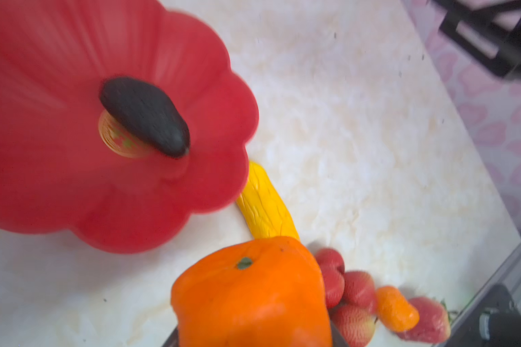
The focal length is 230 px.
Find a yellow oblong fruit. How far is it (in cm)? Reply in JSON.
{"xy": [263, 209], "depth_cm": 24.3}
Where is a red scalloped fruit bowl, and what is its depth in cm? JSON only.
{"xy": [44, 176], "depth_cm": 19.1}
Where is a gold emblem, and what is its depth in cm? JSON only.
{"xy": [118, 140], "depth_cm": 23.7}
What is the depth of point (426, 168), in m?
0.428
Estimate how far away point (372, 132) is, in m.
0.395
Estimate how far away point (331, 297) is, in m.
0.209
